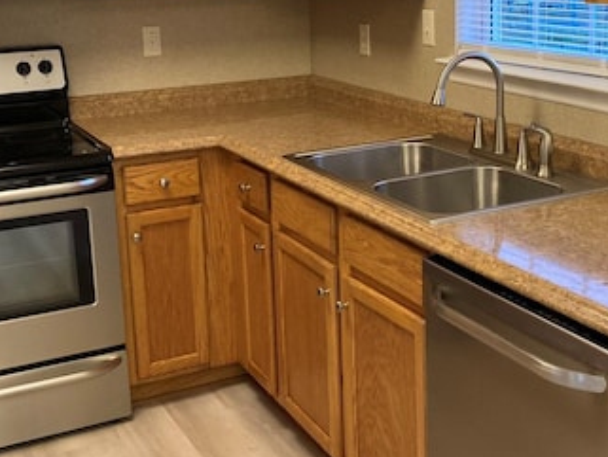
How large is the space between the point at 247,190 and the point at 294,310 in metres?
0.43

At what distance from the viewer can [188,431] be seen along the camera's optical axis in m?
3.04

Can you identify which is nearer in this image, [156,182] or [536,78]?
[536,78]

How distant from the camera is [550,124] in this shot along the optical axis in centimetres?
249

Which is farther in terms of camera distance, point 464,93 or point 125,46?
point 125,46

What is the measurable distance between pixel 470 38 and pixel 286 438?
4.40ft

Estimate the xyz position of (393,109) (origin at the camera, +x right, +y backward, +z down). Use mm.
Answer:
(299, -3149, -401)

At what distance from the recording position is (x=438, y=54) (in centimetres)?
291

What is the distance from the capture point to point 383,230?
2146 millimetres

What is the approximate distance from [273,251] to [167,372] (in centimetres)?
64

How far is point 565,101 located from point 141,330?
1.52 metres

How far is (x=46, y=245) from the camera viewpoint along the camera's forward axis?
285 cm

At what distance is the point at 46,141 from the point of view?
9.99ft

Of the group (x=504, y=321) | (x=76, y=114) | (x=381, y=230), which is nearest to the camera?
(x=504, y=321)

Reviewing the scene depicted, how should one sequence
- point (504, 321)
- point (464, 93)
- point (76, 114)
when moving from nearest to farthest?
point (504, 321), point (464, 93), point (76, 114)

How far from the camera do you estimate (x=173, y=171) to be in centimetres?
300

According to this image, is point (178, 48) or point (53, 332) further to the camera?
point (178, 48)

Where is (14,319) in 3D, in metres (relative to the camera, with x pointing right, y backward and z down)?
(-0.85, -2.86, 0.26)

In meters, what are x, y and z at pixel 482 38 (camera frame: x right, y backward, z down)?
(0.53, -2.78, -0.57)

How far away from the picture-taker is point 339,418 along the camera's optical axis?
8.38 ft

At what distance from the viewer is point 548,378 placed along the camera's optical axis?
5.26 ft

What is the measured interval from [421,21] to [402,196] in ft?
2.30

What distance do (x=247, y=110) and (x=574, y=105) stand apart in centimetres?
140
